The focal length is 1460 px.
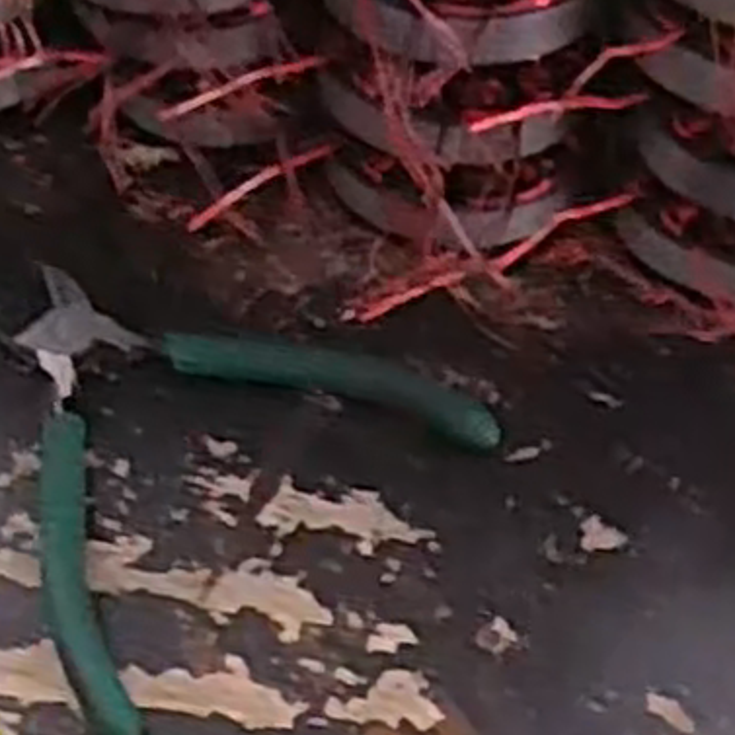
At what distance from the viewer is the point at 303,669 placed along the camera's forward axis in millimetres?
373

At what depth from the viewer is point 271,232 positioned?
0.46 meters

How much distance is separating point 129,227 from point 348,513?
0.419ft

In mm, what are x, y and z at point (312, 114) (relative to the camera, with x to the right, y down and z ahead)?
(-17, -80, 454)

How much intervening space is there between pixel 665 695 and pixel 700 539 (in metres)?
0.05

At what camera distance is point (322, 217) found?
462mm

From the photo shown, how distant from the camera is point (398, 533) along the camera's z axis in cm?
39.7

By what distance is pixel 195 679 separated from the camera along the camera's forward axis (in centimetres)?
37.2

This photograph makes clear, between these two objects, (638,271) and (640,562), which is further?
(638,271)

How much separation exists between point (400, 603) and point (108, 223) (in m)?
0.16

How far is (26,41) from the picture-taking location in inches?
18.51

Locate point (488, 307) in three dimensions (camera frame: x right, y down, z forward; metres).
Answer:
(0.037, -0.019, 0.443)

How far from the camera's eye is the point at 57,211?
1.536 feet

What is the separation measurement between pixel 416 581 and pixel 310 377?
0.07 metres

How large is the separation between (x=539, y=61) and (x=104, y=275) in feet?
0.48

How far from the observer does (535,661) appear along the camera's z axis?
0.37 meters

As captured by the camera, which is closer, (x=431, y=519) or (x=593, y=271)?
(x=431, y=519)

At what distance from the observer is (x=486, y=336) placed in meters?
0.44

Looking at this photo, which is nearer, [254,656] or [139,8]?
[254,656]

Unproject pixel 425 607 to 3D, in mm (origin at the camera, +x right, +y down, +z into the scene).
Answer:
(15, 62, 384)

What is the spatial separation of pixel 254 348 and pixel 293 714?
113 mm
